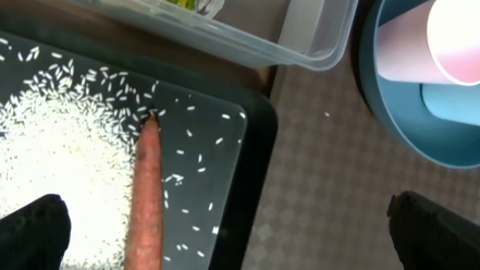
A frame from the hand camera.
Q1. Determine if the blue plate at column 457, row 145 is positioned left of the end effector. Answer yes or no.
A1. No.

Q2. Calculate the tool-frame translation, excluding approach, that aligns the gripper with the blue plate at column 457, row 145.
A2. Right 22.7 cm; down 13.1 cm.

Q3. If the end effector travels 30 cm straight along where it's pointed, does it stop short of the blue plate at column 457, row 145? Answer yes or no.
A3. No.

